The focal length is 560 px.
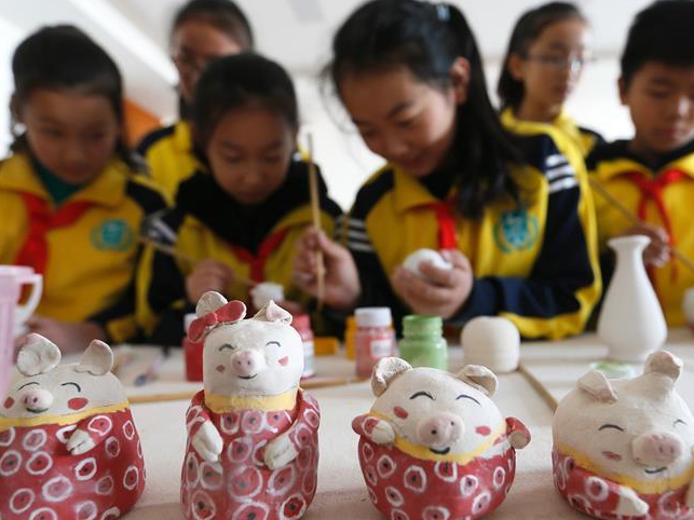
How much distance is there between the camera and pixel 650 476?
1.09 feet

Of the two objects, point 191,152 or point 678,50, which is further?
point 191,152

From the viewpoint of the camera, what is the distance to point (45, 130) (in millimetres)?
1126

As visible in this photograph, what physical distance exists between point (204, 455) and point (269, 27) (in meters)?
2.94

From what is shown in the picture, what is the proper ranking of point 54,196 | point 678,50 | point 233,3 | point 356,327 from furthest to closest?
point 233,3 > point 54,196 > point 678,50 > point 356,327

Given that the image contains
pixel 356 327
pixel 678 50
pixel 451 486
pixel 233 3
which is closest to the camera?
pixel 451 486

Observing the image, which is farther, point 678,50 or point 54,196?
point 54,196

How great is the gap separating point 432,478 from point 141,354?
2.63ft

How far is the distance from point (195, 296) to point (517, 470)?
0.73 m

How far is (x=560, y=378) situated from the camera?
689 mm

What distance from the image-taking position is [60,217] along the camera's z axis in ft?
3.98

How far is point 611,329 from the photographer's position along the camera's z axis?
29.1 inches

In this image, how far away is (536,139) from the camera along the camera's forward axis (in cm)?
110

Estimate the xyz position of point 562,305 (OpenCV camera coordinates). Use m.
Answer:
(0.40, 0.08, 1.00)

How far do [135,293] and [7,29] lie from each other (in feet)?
6.04

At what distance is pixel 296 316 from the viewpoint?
0.86m

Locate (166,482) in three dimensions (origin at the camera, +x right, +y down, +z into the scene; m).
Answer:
(-0.14, 0.18, 0.46)

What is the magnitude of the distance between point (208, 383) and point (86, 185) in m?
0.99

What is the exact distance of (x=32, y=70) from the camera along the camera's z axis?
1119mm

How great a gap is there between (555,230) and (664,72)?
0.36 m

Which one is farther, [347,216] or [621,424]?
[347,216]

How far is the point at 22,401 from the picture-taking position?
381 millimetres

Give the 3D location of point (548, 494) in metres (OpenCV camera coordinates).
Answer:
(0.15, 0.17, 0.39)
